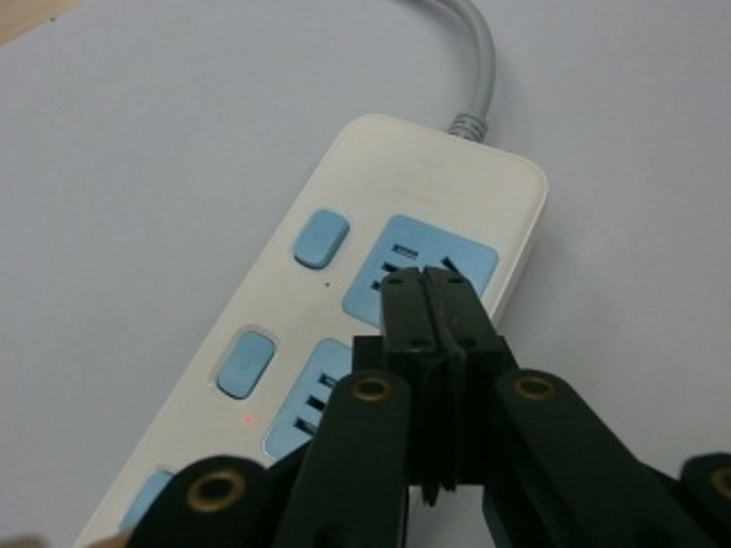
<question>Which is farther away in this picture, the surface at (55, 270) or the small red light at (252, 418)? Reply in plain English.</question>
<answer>Probably the surface at (55, 270).</answer>
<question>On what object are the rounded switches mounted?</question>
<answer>On the power strip</answer>
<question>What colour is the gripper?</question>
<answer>Mostly black</answer>
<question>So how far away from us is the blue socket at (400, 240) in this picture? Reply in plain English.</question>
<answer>Maybe 14.5 cm.</answer>
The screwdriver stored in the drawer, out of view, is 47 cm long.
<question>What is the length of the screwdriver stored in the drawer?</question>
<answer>47 cm</answer>
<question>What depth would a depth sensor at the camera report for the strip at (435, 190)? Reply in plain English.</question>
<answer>Its depth is about 15.0 cm.</answer>
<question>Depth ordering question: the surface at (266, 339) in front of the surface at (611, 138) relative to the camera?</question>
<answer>Yes</answer>
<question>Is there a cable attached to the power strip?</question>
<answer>Yes, a cable is attached to the power strip.</answer>
